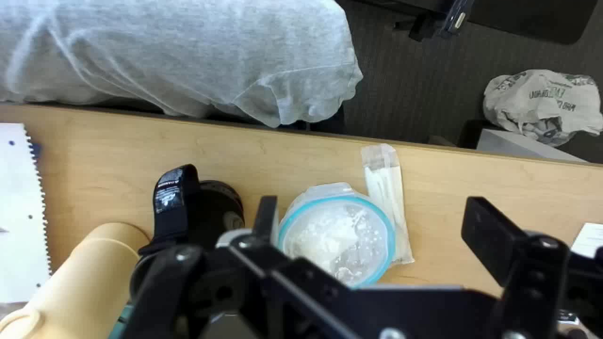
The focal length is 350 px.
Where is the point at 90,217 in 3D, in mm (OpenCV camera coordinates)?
(-305, 67, 494)

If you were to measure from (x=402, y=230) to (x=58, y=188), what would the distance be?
1.637ft

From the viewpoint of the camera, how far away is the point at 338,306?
8.0cm

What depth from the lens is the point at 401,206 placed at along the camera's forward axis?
527 mm

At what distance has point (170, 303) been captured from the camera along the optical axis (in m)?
0.087

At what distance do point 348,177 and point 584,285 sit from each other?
0.400 m

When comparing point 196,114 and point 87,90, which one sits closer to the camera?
point 87,90

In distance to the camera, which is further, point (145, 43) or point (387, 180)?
point (387, 180)

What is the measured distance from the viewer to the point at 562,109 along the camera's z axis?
1.186m

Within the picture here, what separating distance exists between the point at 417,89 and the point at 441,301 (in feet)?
4.150

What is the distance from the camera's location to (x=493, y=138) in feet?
3.840

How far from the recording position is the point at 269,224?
129 millimetres

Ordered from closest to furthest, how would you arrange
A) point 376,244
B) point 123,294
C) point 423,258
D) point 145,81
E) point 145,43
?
point 145,43
point 145,81
point 123,294
point 376,244
point 423,258

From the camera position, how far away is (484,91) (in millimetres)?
1286

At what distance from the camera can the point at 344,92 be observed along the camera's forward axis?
1.082 feet

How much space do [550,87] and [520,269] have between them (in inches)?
54.41

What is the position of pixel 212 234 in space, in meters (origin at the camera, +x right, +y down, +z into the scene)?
(-0.097, 0.067, 0.364)
